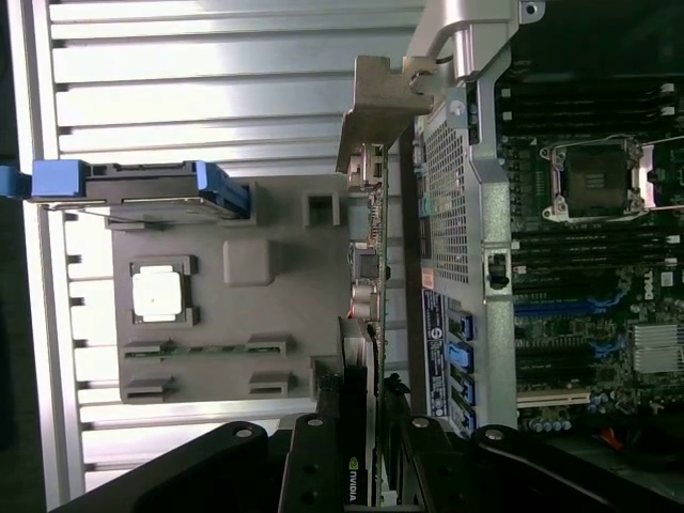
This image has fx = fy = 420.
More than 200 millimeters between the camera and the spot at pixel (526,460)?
Nope
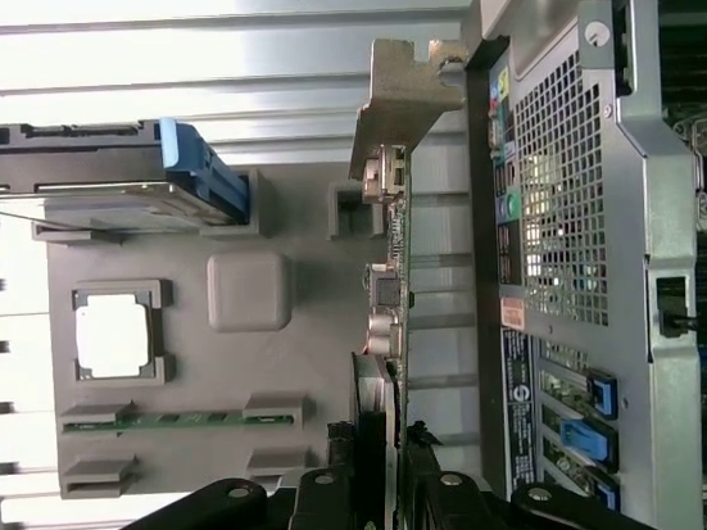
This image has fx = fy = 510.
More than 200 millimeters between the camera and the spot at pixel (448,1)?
Yep
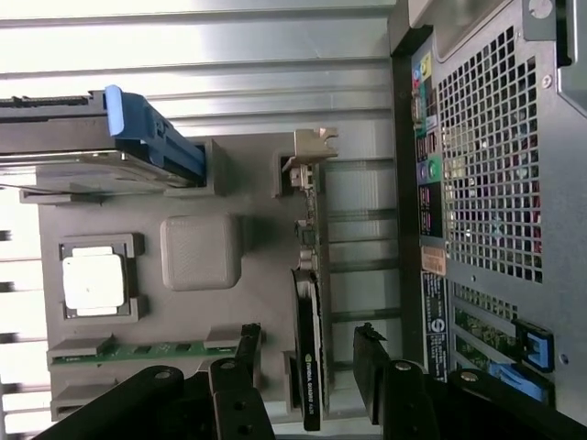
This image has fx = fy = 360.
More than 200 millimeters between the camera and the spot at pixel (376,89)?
Yep
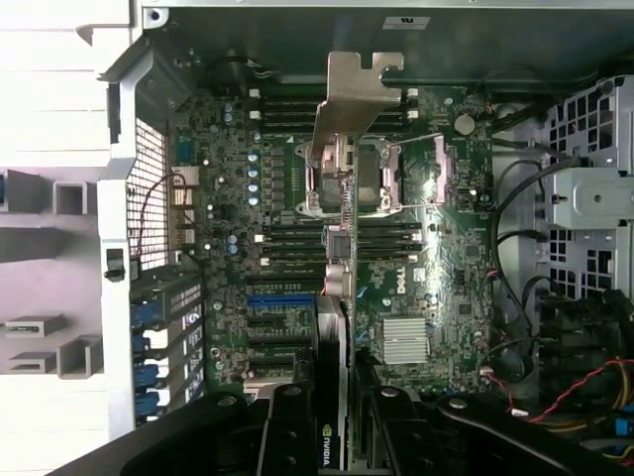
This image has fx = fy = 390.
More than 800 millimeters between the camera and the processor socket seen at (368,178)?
Nope
